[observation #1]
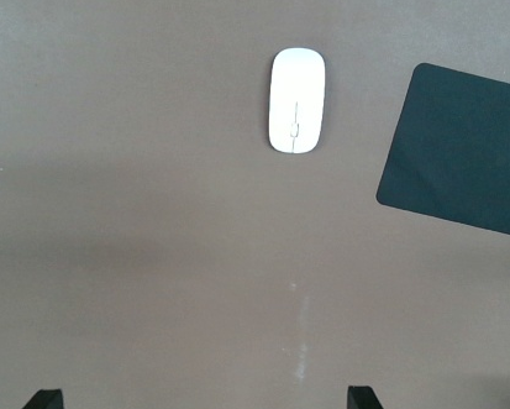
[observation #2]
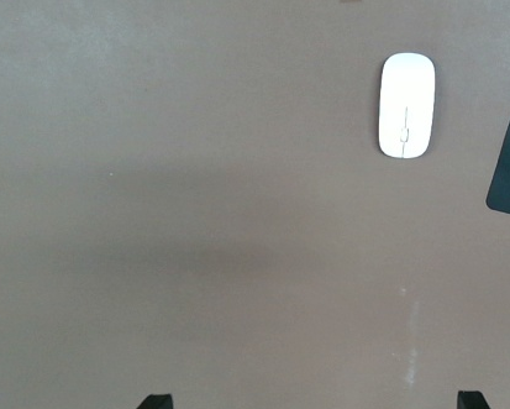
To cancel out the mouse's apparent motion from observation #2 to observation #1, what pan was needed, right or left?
left

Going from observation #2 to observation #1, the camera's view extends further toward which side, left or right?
right

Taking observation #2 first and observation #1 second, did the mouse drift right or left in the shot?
left

